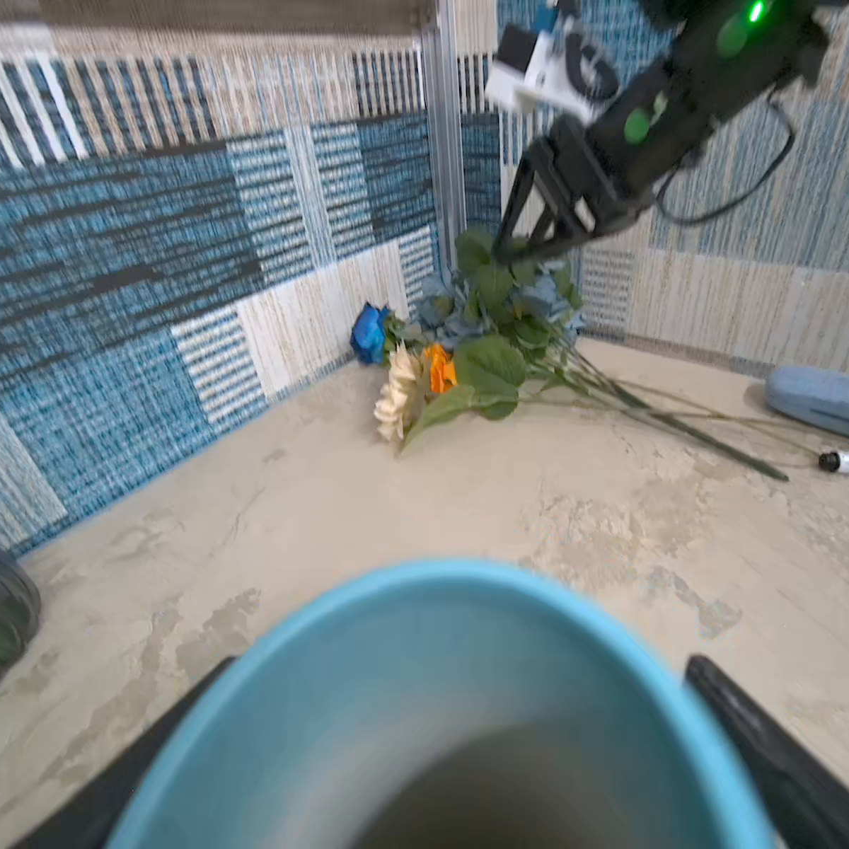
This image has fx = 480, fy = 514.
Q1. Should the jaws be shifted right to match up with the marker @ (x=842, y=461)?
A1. yep

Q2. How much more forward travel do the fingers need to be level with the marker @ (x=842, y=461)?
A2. 26.8cm

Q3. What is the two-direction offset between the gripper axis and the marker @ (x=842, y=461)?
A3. right: 31.7cm; down: 12.4cm

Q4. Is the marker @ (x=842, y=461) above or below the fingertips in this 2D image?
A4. above

